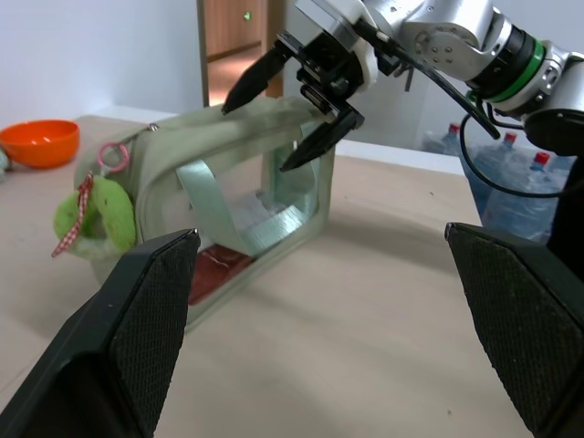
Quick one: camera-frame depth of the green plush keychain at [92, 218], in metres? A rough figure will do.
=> 0.24 m or so.
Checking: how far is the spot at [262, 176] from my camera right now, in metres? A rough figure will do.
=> Its depth is about 0.40 m.
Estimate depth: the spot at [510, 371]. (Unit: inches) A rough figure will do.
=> Depth: 3 in.
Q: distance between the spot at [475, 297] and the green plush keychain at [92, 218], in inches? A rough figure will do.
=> Straight line: 9 in.
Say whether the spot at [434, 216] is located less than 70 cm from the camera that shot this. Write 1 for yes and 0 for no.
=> 1
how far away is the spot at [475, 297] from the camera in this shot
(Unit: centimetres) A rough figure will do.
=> Close to 9 cm.
